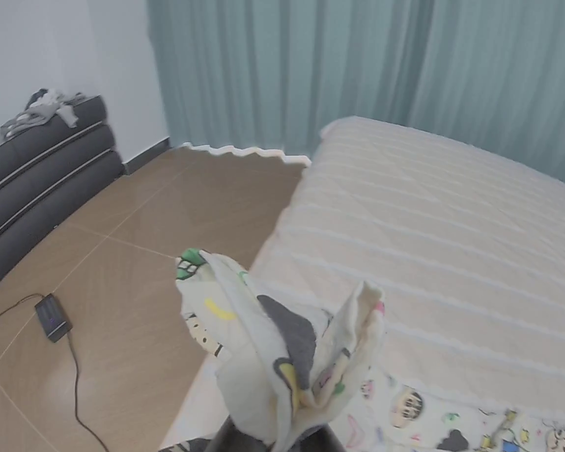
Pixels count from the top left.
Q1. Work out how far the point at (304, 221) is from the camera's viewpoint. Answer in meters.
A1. About 0.503 m.

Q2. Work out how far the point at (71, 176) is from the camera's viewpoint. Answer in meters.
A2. About 1.166 m.

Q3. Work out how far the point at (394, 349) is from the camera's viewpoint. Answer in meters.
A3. About 0.295 m.

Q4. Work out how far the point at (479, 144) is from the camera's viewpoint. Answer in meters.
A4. About 1.197 m.

